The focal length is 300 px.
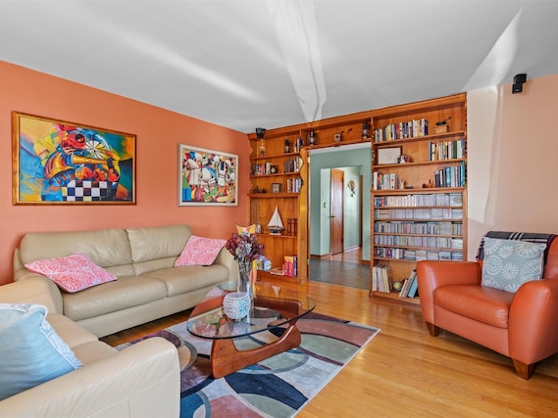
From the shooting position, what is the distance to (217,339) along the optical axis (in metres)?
1.81

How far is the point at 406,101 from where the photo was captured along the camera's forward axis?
11.3ft

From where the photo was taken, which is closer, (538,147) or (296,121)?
(538,147)

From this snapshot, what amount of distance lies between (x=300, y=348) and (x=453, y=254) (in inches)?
83.5

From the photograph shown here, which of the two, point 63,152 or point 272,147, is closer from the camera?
point 63,152

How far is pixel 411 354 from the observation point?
225cm

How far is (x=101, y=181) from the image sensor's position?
324 centimetres

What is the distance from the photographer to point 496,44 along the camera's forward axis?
2.21 m

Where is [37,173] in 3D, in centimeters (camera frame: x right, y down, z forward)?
(-220, -32, 280)

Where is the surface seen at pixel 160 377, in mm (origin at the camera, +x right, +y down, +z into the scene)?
(-429, 611, 1095)

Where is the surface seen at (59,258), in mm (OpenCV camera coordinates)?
(-1836, 419, 2554)

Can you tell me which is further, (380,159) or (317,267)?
(317,267)

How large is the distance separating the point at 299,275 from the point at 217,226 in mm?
1453

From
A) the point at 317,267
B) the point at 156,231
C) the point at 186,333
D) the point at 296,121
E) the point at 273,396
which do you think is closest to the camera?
the point at 273,396

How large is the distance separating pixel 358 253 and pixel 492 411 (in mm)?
5583

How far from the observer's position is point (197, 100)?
351 cm

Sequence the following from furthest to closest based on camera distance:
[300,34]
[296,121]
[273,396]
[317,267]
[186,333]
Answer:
1. [317,267]
2. [296,121]
3. [186,333]
4. [300,34]
5. [273,396]

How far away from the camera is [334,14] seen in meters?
1.89

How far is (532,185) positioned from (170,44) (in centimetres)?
347

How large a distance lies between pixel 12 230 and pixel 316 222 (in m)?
5.04

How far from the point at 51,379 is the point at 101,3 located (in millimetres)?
2021

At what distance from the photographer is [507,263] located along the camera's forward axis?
2.36 metres

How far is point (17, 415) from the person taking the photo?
799mm
